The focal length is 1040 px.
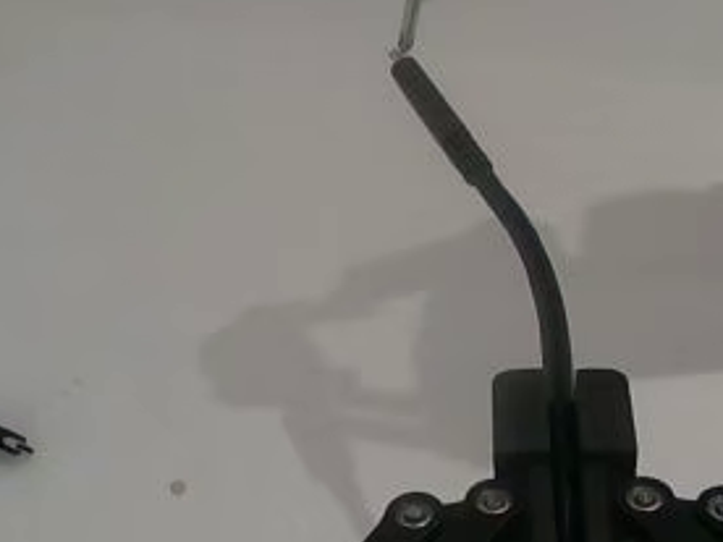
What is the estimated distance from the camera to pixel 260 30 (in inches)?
19.79

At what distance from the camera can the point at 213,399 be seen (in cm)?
34.2

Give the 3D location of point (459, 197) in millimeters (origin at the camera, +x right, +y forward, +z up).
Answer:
(37, 384, 27)

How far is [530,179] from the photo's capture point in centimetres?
37.6

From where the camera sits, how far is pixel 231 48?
0.496m

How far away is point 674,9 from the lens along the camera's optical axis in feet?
1.422

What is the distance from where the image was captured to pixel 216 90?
0.473 meters

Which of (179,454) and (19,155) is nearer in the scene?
(179,454)

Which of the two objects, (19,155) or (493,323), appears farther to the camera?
(19,155)

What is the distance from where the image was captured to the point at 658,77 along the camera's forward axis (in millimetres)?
401

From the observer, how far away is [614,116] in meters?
0.390

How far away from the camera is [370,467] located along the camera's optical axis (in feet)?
1.008

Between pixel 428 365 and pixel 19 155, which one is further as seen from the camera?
pixel 19 155

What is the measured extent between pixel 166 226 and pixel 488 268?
0.431ft

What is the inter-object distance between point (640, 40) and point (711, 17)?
0.033 m

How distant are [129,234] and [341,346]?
0.372 ft

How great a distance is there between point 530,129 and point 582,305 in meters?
0.099

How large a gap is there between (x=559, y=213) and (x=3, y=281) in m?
0.209

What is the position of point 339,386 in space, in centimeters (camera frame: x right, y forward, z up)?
(-0.6, 33.2, -3.7)

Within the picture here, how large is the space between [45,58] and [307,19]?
126 millimetres

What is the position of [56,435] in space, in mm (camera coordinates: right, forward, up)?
(-97, 347, -54)
